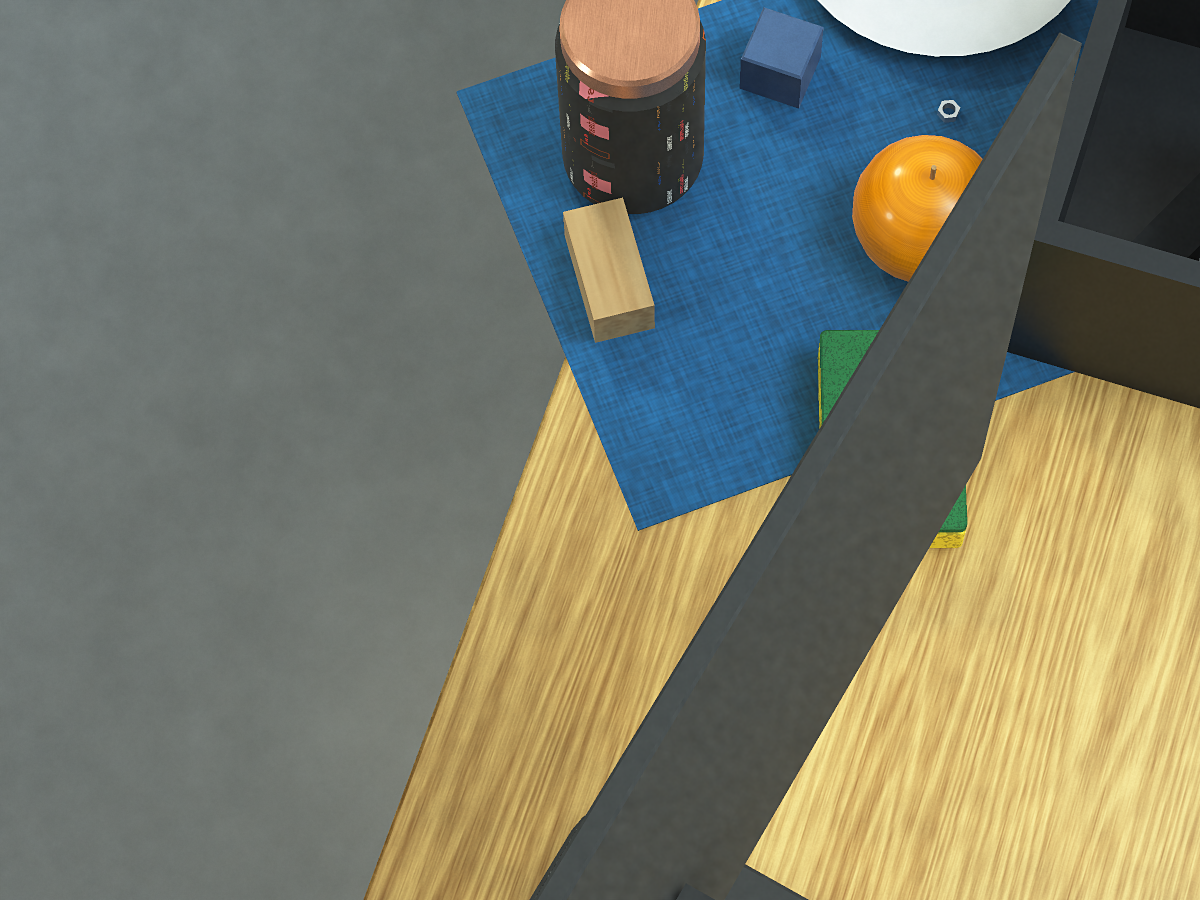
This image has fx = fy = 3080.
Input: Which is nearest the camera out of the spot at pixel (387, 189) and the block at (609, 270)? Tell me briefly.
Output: The block at (609, 270) is closest.
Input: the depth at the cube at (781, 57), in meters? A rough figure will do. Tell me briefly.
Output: Estimated at 1.5m.
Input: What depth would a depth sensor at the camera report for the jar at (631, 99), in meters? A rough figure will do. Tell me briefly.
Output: Around 1.4m.
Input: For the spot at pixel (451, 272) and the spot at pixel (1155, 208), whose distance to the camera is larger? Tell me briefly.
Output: The spot at pixel (451, 272).
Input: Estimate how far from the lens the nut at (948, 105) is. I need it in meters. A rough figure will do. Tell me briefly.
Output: It's 1.5m away.
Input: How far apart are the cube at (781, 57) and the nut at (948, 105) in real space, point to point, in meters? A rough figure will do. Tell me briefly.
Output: About 0.1m apart.
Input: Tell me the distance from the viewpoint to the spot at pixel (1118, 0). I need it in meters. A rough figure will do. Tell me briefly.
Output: Maybe 1.4m.
